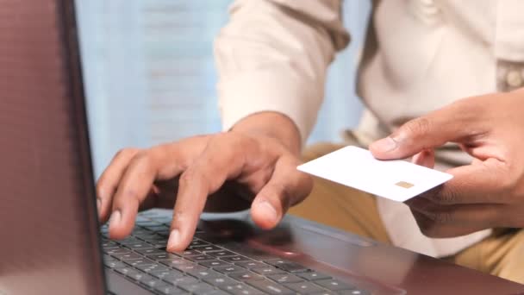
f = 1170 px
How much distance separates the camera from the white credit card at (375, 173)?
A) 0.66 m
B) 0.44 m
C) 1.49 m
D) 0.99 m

A)

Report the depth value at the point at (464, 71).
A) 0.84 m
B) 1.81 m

A)

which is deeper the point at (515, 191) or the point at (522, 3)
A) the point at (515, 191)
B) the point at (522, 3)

B)

